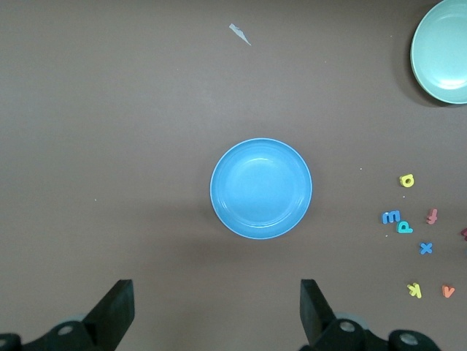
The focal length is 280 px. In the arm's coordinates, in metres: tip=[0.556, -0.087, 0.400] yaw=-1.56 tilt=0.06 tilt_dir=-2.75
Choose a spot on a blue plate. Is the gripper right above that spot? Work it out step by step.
Blue plate: at (261, 186)
Where the gripper would land: (226, 182)
Error right in the image ≈ 0.070 m
Error up in the image ≈ -0.012 m
Image right, in the arm's axes = (cos(yaw), sin(yaw)) = (cos(-1.56), sin(-1.56)) = (0.011, -1.000)
Image up, in the arm's axes = (-sin(yaw), cos(yaw)) = (1.000, 0.011)
Move = error right × image right + error up × image up = 0.070 × (0.011, -1.000) + (-0.012) × (1.000, 0.011) = (-0.011, -0.070) m
Target = tip + move = (0.556, -0.087) + (-0.011, -0.070) = (0.545, -0.157) m
Length of the move = √((-0.011)² + (-0.070)²) = 0.071 m
Lined up (within 0.02 m)? 0.071 ≥ 0.02, so no
